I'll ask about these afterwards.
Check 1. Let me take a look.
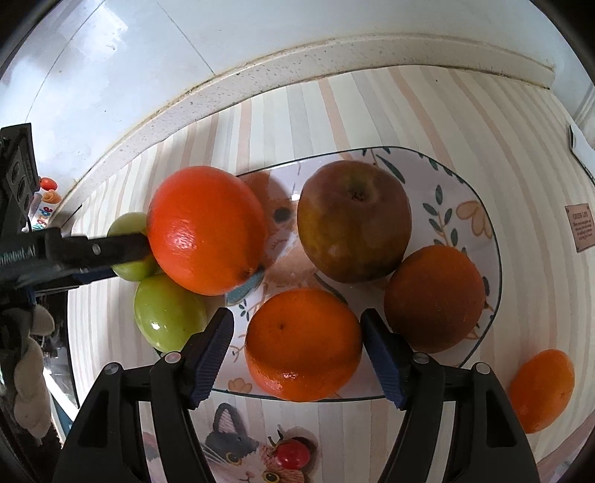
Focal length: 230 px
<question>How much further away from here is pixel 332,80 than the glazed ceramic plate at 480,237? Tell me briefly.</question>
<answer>About 92 mm further away.</answer>
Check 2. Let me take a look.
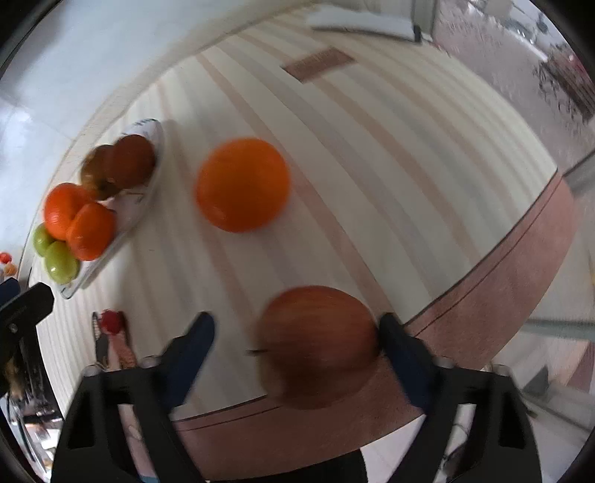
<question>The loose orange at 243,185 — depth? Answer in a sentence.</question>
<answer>The depth is 125 mm.</answer>
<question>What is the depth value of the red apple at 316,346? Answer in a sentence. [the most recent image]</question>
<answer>That's 94 mm.</answer>
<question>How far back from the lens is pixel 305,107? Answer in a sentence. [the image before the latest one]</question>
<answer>I'd say 202 mm.</answer>
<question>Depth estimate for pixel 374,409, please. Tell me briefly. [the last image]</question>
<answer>Depth: 126 mm.</answer>
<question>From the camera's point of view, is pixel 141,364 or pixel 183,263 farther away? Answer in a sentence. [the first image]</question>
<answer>Pixel 141,364 is further away.</answer>
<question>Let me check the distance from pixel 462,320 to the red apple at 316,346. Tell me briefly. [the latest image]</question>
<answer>Best guess: 111 mm.</answer>
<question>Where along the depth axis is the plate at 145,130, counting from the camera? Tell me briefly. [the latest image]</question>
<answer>201 mm.</answer>
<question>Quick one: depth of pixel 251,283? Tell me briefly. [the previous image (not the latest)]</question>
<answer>Depth: 165 mm.</answer>
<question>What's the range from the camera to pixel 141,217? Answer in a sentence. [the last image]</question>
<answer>I'd say 200 mm.</answer>
